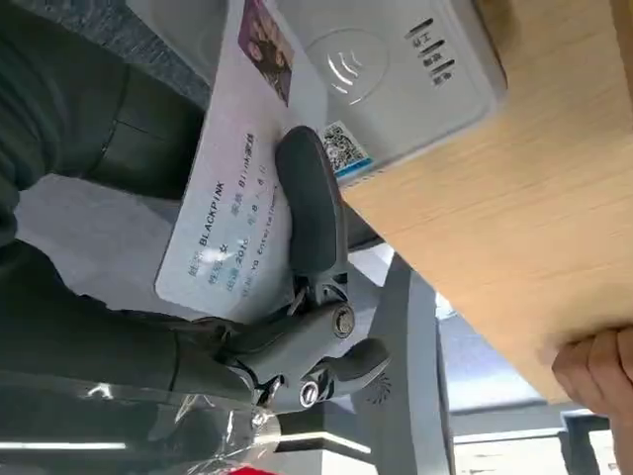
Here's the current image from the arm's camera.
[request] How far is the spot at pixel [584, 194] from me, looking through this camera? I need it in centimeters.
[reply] It's 22.7 centimeters away.
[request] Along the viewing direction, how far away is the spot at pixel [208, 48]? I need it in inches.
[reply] About 5.7 inches from the camera.
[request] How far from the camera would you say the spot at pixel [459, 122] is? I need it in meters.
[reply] Looks like 0.158 meters.
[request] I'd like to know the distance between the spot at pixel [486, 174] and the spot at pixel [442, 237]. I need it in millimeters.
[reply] Approximately 56 millimeters.
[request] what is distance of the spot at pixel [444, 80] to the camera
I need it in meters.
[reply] Close to 0.145 meters.
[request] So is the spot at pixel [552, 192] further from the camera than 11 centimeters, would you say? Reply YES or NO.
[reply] YES
